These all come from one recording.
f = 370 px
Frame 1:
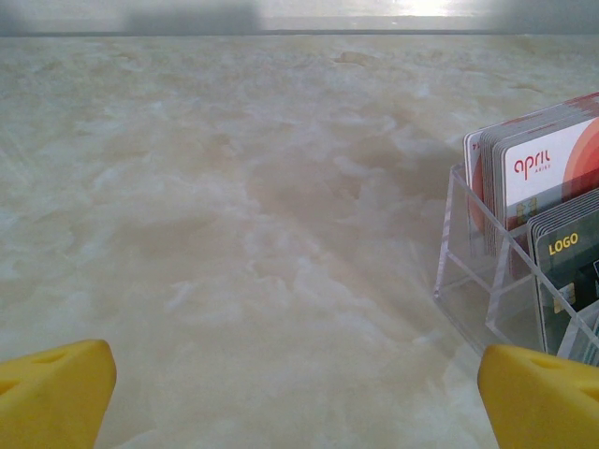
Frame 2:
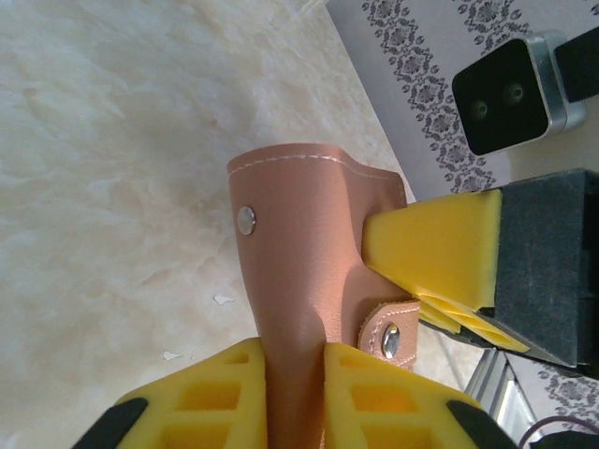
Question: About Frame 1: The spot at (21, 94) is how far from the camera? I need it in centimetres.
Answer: The camera is 29.5cm from the spot at (21, 94).

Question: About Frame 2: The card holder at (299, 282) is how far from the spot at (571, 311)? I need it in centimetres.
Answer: About 7.2cm apart.

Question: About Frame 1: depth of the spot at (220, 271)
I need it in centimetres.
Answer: 18.8cm from the camera.

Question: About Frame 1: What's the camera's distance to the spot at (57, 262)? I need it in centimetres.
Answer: Looks like 18.9cm.

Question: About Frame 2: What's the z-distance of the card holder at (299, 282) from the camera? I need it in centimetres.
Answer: Around 8.1cm.

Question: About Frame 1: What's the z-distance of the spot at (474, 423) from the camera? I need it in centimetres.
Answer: It's 14.4cm away.

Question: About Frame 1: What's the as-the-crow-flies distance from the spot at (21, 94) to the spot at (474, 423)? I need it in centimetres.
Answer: 37.8cm or so.

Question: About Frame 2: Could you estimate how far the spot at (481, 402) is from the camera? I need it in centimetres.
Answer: Looks like 48.6cm.

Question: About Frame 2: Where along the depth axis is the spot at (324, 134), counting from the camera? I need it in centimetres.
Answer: 45.7cm.

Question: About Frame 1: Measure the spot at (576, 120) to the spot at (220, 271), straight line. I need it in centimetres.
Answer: I'd say 16.9cm.

